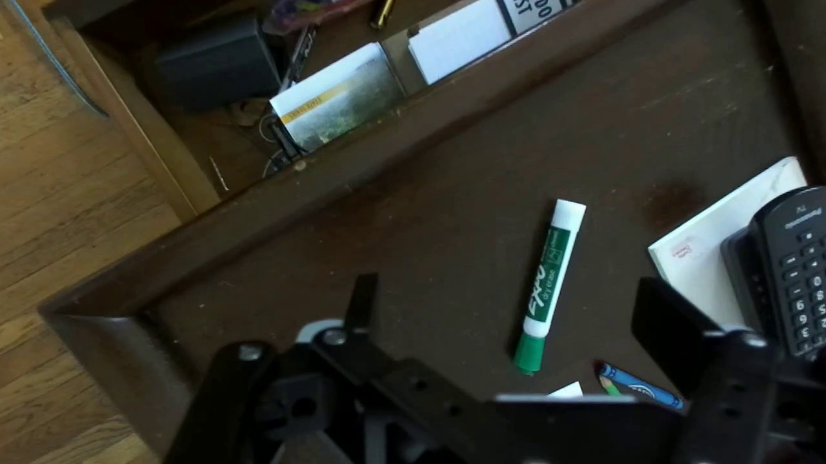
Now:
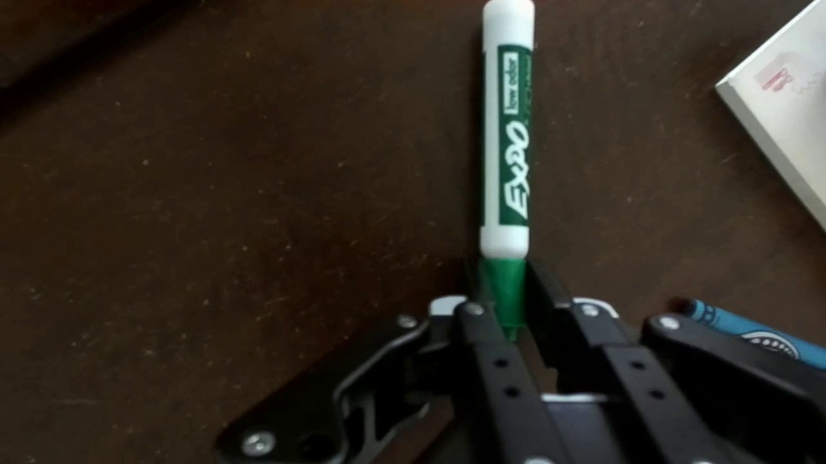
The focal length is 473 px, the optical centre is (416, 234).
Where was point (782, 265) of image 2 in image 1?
hidden
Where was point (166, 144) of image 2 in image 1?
[343, 265]
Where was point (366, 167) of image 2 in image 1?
[445, 283]
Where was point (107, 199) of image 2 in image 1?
[310, 291]
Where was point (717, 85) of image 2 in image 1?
[649, 248]
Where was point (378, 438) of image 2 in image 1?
on the gripper
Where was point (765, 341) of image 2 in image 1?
[638, 389]
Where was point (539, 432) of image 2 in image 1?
on the gripper
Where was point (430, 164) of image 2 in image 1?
[479, 283]
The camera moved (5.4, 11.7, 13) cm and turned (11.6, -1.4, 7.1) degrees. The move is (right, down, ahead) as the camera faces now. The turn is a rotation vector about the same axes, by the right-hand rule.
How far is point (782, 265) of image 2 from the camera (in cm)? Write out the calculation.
Same point in image 1: hidden, so can't triangulate
Estimated depth ≈ 19.7 cm
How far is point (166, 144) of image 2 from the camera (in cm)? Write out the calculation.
Same point in image 1: (343, 265)
Lens distortion: small
Corrected for the turn = (343, 265) rotated by (-11.6, 1.4, -7.1) degrees = (363, 372)
Shift in y = 372 − 144 = 228 px
Pixels from centre = 372 − 234 = 138 px
Depth = (focal length × move down − pixels from centre × move ahead) ÷ shift = (473 × 11.7 − 138 × 13) ÷ 228 = (5534.1 − 1794) ÷ 228 = 3740.1 ÷ 228 = 16.4 cm
